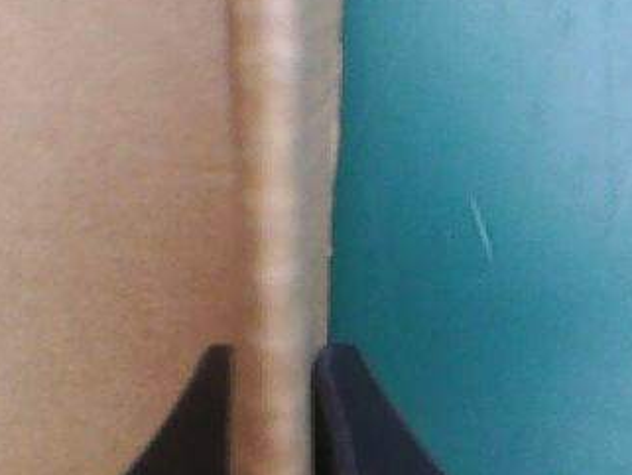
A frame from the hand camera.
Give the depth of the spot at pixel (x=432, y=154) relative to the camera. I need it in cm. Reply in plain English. Seen from the camera, the spot at pixel (x=432, y=154) lies at a depth of 17.5 cm.
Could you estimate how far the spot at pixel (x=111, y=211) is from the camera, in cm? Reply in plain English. The spot at pixel (x=111, y=211) lies at roughly 17.4 cm from the camera.
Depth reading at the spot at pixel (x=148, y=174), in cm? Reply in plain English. The depth of the spot at pixel (x=148, y=174) is 17.2 cm.
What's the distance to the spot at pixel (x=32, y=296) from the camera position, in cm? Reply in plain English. The spot at pixel (x=32, y=296) sits 18.0 cm from the camera.
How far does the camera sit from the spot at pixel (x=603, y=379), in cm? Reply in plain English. The z-distance from the camera to the spot at pixel (x=603, y=379) is 17.8 cm.
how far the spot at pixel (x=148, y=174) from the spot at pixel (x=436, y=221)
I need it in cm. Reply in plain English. The actual distance between the spot at pixel (x=148, y=174) and the spot at pixel (x=436, y=221) is close to 5.2 cm.
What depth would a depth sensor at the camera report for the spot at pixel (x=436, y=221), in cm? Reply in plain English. The camera is separated from the spot at pixel (x=436, y=221) by 17.7 cm.
